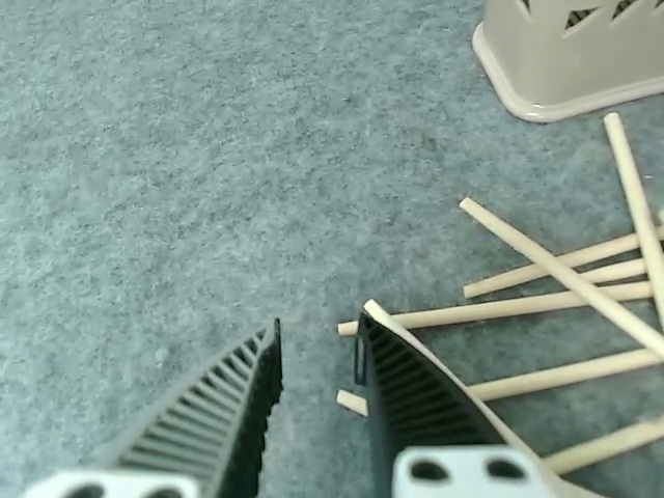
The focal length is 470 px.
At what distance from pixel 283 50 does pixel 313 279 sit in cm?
10.7

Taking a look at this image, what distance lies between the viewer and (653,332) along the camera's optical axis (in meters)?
0.139

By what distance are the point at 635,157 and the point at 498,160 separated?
46 millimetres

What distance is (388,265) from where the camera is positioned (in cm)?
16.4

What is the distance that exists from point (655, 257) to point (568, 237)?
0.99 inches

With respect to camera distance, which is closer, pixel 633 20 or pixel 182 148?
pixel 633 20

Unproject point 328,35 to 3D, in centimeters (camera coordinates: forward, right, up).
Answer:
(20.9, 0.4, 9.0)

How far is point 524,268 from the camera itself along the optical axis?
0.155 meters

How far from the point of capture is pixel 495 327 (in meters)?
0.152

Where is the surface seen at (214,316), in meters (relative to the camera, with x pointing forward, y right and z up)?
(0.164, -0.037, -0.026)

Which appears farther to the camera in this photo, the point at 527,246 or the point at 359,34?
the point at 359,34

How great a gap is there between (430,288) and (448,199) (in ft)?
0.113

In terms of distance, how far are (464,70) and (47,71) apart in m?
0.188

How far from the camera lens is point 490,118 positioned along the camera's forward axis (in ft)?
0.595

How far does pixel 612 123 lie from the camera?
6.61 inches

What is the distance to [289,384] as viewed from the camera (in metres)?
0.153

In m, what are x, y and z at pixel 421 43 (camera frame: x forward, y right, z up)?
(0.200, 0.043, 0.084)

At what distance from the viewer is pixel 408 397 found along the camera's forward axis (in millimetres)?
95

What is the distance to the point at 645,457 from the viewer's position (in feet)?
0.445

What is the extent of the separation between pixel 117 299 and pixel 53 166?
0.069m
